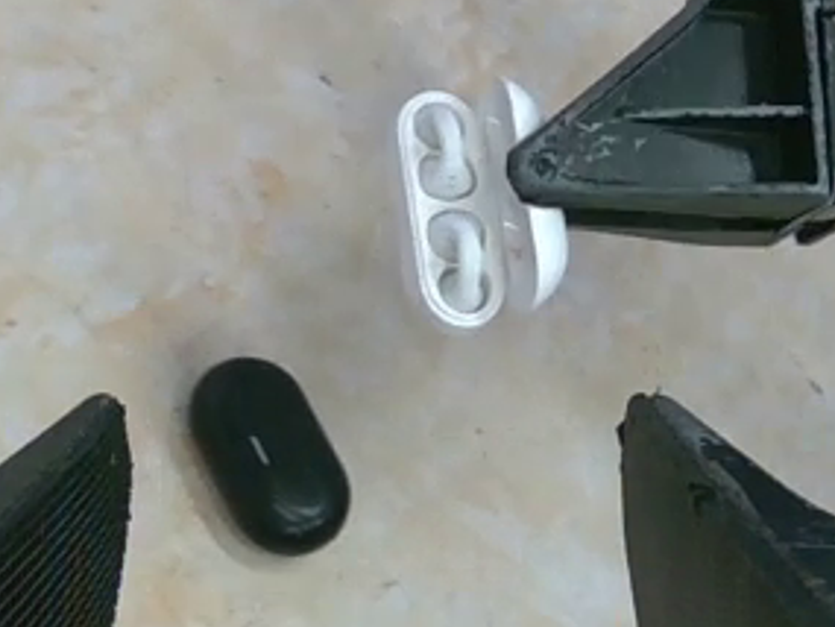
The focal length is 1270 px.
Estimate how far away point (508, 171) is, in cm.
32.8
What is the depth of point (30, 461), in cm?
12.2
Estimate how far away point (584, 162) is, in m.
0.331
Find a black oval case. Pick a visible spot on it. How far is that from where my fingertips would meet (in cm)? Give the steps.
Where the fingertips would meet: at (378, 429), depth ~ 14.9 cm
Black oval case: at (259, 432), depth ~ 39.7 cm
Ahead = object depth - fingertip depth = 39.7 - 14.9 = 24.8 cm
Right of the fingertips ~ -3.7 cm
Down from the fingertips ~ 3.3 cm
Total distance = sqrt(ahead**2 + right**2 + down**2) = sqrt(24.8**2 + (-3.7)**2 + 3.3**2) = 25.3 cm
